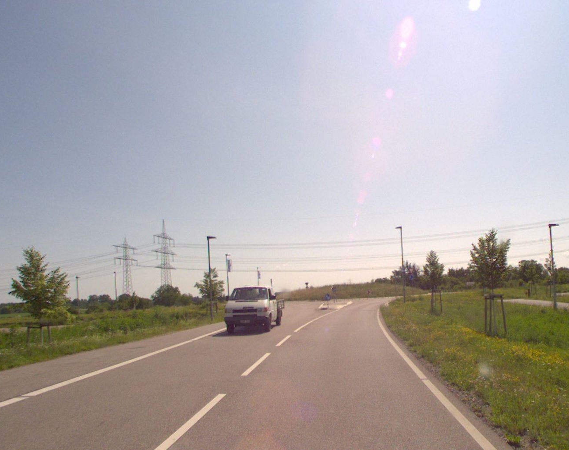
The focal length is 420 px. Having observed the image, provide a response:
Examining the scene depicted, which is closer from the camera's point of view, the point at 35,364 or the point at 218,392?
the point at 218,392

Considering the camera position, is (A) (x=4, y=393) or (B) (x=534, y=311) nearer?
(A) (x=4, y=393)

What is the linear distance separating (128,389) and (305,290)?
59.7 metres

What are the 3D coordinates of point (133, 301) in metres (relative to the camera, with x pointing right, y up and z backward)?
(-24.36, -12.67, -72.32)

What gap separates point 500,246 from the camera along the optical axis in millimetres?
14990

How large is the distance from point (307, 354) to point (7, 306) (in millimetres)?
11089

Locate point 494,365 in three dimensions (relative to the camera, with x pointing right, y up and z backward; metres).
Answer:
(4.00, -2.58, -7.36)

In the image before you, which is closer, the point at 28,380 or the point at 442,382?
the point at 442,382

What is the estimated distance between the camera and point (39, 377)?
9142 millimetres

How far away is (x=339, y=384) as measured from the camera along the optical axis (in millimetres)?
6649

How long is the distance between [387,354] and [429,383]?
10.6 ft

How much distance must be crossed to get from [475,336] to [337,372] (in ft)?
17.2

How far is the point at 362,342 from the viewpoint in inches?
483

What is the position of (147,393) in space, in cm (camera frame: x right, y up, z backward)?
(-213, -263, -670)

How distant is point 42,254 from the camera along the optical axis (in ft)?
55.4

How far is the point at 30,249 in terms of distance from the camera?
1683cm

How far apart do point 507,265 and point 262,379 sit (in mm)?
11331

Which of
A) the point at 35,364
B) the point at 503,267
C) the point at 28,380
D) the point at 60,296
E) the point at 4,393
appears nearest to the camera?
the point at 4,393

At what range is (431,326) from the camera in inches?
592

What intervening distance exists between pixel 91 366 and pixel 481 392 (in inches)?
341

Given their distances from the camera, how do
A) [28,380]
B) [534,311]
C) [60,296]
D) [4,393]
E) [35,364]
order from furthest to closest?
[534,311]
[60,296]
[35,364]
[28,380]
[4,393]

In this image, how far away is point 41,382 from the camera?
8.40 meters

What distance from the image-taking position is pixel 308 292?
61.2 m
